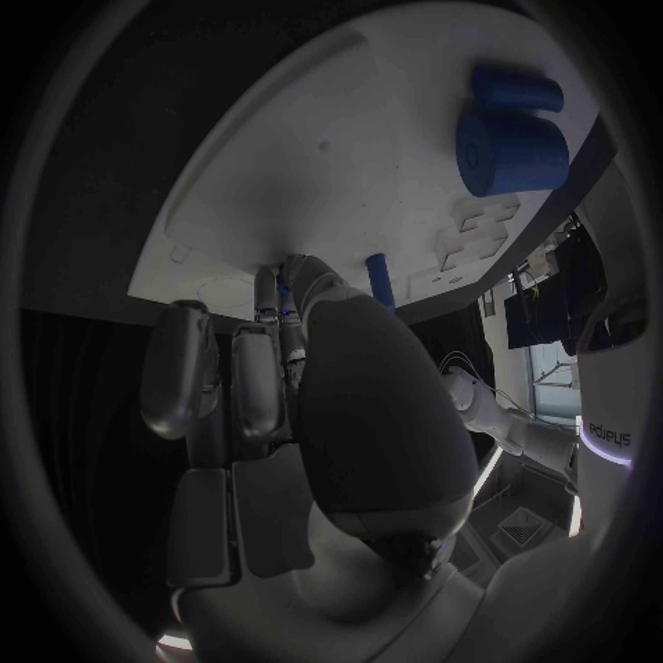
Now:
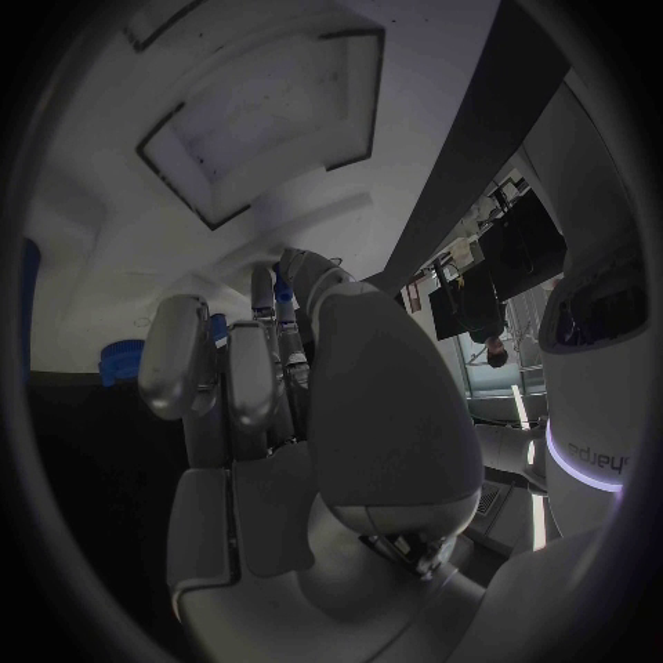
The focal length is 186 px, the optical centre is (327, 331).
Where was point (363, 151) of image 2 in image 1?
[491, 253]
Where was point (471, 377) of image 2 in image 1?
[538, 399]
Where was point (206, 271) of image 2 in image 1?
[406, 277]
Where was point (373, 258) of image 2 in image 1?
[473, 276]
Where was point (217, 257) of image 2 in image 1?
[416, 273]
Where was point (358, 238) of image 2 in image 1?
[472, 269]
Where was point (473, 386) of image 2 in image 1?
[538, 408]
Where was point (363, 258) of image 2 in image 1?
[469, 276]
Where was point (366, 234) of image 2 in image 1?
[476, 267]
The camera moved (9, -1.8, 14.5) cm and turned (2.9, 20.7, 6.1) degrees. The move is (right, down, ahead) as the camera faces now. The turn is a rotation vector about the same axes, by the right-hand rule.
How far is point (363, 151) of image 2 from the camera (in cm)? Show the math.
Match in image 1: (491, 253)
Lens distortion: too large to triangulate
Depth by eye ~ 5.7 cm
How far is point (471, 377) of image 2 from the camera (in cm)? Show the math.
Match in image 1: (538, 399)
Lens distortion: too large to triangulate
Depth by eye ~ 319.1 cm
